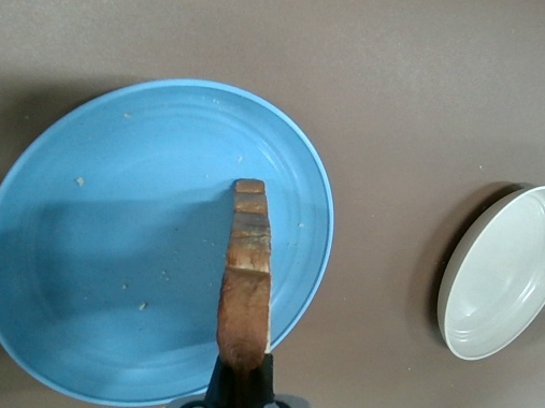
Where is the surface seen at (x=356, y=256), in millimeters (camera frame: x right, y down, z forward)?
(69, 43, 344)

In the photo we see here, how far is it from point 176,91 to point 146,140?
0.030 meters

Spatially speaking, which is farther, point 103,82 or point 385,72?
point 385,72

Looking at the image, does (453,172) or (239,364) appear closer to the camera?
(239,364)

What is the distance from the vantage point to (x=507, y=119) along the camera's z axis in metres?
0.384

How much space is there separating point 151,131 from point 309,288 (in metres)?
0.146

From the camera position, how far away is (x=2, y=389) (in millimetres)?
235

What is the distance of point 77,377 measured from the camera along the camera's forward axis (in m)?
0.222

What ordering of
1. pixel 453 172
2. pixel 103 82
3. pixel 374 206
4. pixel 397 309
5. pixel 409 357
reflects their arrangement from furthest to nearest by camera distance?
pixel 409 357 → pixel 397 309 → pixel 453 172 → pixel 374 206 → pixel 103 82

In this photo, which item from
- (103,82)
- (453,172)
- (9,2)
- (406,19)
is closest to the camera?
(9,2)

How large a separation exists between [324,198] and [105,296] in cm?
14.3

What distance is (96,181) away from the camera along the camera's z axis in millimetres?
213

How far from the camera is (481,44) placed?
0.336 meters

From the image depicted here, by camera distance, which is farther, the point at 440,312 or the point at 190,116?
the point at 440,312

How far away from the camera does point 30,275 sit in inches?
7.87

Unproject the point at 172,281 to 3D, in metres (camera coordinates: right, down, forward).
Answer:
(-0.062, 0.048, 0.254)

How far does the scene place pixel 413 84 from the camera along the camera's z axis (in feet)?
1.032

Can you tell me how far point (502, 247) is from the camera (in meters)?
0.444

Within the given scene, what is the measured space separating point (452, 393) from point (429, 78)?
39.7 centimetres

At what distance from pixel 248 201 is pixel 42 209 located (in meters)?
0.100

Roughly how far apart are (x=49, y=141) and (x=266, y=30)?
13.5cm

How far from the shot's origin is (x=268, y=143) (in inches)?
9.74

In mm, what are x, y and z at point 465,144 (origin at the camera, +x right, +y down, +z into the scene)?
(169, -52, 366)
